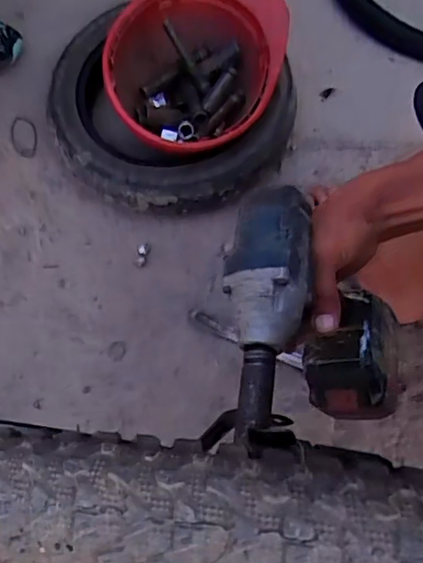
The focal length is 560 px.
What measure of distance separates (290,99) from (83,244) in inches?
14.50

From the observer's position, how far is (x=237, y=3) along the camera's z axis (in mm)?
805

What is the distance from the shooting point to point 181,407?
744 mm

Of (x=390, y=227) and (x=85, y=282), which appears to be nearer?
(x=390, y=227)

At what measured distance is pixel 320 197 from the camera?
2.724 feet

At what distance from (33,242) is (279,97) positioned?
1.332ft

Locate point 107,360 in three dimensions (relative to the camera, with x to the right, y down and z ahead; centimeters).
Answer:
(-14.6, 11.2, 77.0)

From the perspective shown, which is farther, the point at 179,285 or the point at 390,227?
the point at 179,285

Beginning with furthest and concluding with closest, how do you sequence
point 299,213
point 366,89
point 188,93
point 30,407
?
1. point 366,89
2. point 188,93
3. point 30,407
4. point 299,213

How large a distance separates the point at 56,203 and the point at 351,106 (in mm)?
476

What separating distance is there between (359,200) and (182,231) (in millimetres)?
387

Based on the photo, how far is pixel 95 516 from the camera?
0.14m

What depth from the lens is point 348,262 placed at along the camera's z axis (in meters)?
0.46

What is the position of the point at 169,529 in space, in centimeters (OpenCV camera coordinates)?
(-1.0, 6.0, 13.1)

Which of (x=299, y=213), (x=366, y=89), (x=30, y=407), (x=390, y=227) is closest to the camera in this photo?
(x=299, y=213)

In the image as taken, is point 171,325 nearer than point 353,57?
Yes

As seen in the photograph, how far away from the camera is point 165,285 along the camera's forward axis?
31.71 inches

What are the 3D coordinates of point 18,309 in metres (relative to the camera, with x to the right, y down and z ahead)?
(-0.279, 0.041, 0.788)

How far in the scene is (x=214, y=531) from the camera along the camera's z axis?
13.0cm

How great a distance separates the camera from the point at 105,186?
78.8 centimetres

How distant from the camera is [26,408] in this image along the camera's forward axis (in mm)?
739

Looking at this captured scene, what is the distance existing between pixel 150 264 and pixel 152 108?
21.8cm

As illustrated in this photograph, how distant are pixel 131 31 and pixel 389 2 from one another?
1.666 feet
